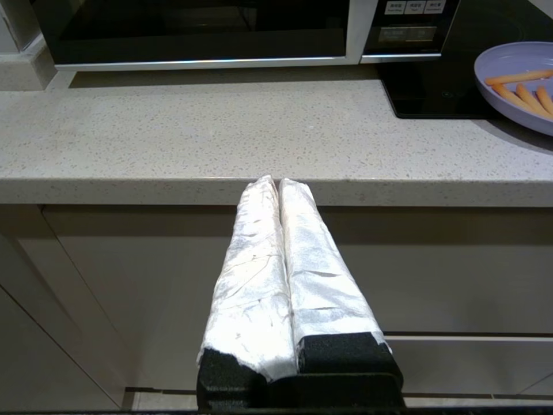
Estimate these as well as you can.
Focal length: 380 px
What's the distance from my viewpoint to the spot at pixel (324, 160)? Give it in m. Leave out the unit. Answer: 0.381
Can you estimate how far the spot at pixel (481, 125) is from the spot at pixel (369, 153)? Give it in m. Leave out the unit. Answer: 0.136
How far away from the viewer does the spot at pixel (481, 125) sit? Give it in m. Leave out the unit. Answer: 0.429
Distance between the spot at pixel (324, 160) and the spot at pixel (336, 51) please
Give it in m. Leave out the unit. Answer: 0.157
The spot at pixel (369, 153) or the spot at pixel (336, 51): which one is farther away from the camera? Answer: spot at pixel (336, 51)
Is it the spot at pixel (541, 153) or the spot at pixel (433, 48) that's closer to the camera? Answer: spot at pixel (541, 153)
